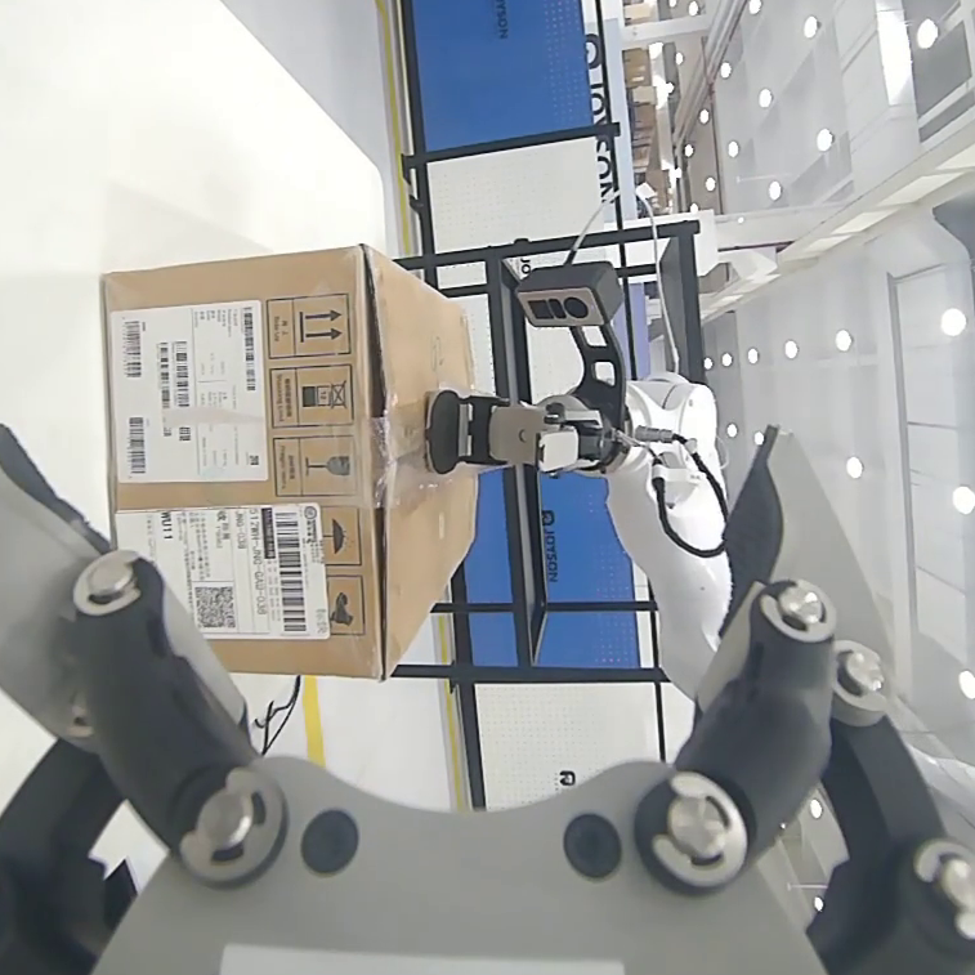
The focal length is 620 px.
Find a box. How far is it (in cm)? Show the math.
Location: (269, 389)
Edges: (284, 255), (300, 672)
Apparent span = sqrt((300 - 284)^2 + (672 - 255)^2) = 417 px
Real span ≈ 23.0 cm
Depth = focal length * real span / apparent span = 620 * 23.0 / 417 = 34.2 cm
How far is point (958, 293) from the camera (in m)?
4.140
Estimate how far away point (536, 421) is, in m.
0.422
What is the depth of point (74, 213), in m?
0.339
